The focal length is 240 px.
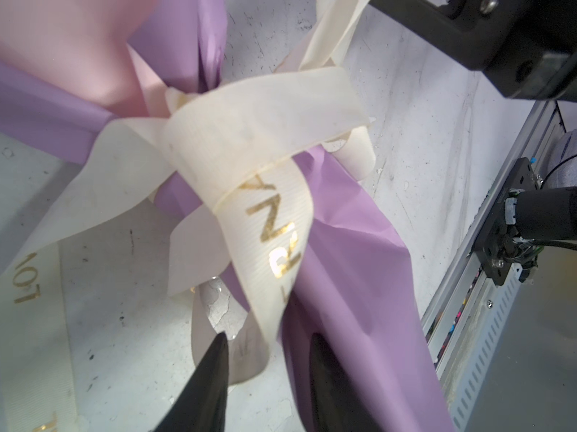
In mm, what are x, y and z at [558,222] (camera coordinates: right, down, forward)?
(316, 7, 310)

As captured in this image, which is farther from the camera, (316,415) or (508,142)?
(508,142)

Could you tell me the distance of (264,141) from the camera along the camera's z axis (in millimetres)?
65

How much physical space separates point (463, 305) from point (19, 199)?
41.0cm

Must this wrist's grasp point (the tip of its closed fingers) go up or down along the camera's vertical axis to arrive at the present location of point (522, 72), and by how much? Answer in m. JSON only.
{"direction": "up", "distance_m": 0.107}

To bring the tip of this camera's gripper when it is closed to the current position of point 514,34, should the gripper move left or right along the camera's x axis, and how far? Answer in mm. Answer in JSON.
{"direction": "right", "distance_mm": 106}

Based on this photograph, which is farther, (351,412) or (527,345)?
(527,345)

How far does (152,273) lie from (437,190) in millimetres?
297

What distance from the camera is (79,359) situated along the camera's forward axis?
0.388ft

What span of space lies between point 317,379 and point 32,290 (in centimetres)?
13.8

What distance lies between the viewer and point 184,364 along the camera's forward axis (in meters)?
0.144

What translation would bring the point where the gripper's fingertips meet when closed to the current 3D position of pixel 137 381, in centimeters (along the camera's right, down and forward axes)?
(-7.7, 3.6, 3.6)

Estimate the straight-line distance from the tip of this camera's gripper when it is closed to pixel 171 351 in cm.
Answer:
8.1

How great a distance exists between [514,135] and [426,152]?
0.794 ft

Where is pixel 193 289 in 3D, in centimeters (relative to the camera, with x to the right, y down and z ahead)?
(-5.9, 4.2, 14.7)

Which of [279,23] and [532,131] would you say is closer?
[279,23]

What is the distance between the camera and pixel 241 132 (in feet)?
0.203

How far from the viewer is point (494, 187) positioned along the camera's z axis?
367 mm

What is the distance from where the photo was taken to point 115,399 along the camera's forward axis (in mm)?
126

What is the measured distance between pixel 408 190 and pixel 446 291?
0.407 feet

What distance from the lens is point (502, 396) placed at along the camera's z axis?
1.115 feet

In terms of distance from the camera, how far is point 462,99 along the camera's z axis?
1.078 ft

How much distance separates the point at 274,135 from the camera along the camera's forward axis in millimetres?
67

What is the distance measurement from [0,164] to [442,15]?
0.220m

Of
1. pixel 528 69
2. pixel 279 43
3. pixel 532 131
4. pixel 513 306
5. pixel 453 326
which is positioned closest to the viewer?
pixel 528 69

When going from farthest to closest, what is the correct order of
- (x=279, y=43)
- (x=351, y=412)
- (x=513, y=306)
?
(x=513, y=306) > (x=279, y=43) > (x=351, y=412)

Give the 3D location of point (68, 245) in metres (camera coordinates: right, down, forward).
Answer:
(-0.113, 0.014, 0.118)
